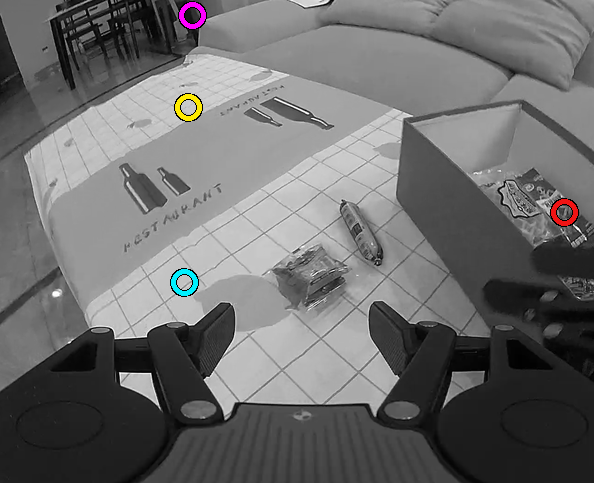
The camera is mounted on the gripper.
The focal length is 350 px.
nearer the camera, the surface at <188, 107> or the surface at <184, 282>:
the surface at <184, 282>
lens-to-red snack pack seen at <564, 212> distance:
12.9 in
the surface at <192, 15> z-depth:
91.4 in
